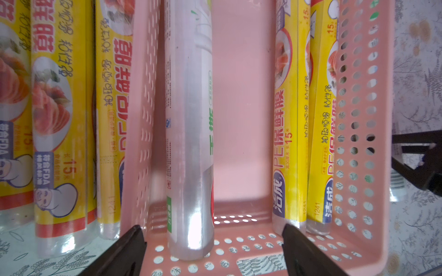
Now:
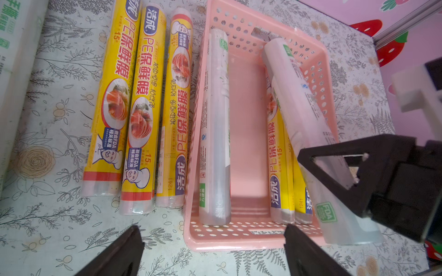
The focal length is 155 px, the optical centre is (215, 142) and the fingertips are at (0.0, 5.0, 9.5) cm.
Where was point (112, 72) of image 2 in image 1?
out of view
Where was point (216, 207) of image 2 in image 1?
[187, 235]
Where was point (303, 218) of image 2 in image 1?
[319, 228]
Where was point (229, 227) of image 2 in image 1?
[209, 257]
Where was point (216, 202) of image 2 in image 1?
[188, 228]
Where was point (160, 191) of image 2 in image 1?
[99, 215]
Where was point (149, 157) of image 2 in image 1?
[71, 165]
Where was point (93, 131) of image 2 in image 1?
out of view
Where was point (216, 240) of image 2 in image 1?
out of view
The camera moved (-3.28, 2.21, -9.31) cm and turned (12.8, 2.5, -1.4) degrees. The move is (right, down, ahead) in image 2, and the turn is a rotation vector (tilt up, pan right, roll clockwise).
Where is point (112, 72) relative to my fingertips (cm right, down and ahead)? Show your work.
In image 1: out of view, so can't triangulate
Depth ≈ 20.7 cm
Right of the camera ≈ -13.8 cm
Down from the camera ≈ -8.9 cm
From the fingertips = (right, down, depth) − fingertips = (-13.8, -8.9, 20.7) − (0.0, 5.0, 9.5) = (-13.8, -13.9, 11.2) cm
Between the fingers? no
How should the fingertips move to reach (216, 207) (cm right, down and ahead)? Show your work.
In image 1: (187, 235)
Lens distortion: small
Without the rotation = (187, 235) rotated by (-12.8, -2.5, 1.4) degrees = (171, 291)
Disparity in y = 291 − 207 = 84 px
Pixels from centre = 291 − 142 = 149 px
Depth = (focal length × move down − pixels from centre × move ahead) ÷ disparity = (155 × 2.21 − 149 × (-9.31)) ÷ 84 = (342.55 − (-1387.19)) ÷ 84 = 1729.74 ÷ 84 = 20.6 cm
Right of the camera ≈ 0.0 cm
Down from the camera ≈ 8.1 cm
From the fingertips = (right, down, depth) − fingertips = (0.0, 8.1, 20.6) − (0.0, 5.0, 9.5) = (0.0, 3.1, 11.1) cm
Between the fingers? no
